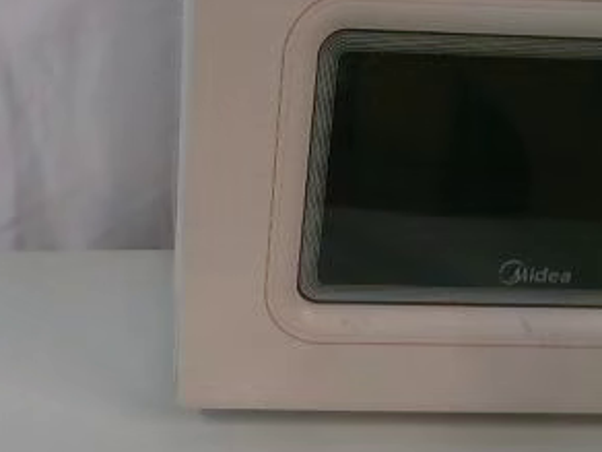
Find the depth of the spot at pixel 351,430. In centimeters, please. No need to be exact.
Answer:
About 41 cm.
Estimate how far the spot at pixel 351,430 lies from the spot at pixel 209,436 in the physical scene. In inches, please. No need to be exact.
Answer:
About 3 in.
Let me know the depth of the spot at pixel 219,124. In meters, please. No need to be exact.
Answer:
About 0.34 m.
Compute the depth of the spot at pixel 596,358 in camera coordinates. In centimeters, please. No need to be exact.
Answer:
About 42 cm.
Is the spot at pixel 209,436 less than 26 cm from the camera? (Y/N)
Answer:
N.
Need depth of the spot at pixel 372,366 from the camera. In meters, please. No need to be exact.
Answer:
About 0.40 m.
